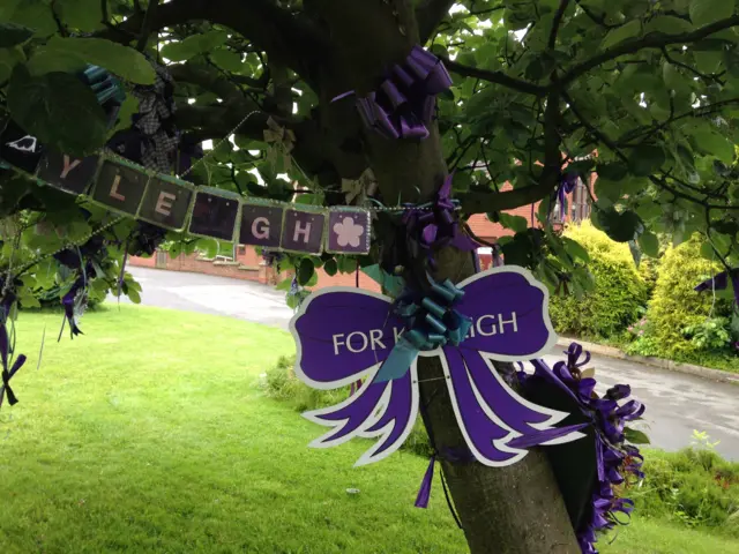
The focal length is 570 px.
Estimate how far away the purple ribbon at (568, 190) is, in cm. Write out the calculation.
Opposite edges: (574, 174), (560, 220)
True span ≈ 14.9 cm
Apparent span = √((574 - 560)² + (220 - 174)²) = 48 px
Depth = focal length × true span / apparent span = 570 × 14.9 / 48 = 176.9 cm
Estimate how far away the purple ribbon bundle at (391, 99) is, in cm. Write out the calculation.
Opposite edges: (365, 124), (448, 72)
True span ≈ 20.6 cm
Apparent span = √((448 - 365)² + (124 - 72)²) = 98 px
Depth = focal length × true span / apparent span = 570 × 20.6 / 98 = 119.8 cm
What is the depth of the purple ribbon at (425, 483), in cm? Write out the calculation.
Opposite edges: (434, 455), (416, 507)
True span ≈ 13.9 cm
Apparent span = √((434 - 416)² + (507 - 455)²) = 55 px
Depth = focal length × true span / apparent span = 570 × 13.9 / 55 = 144.1 cm
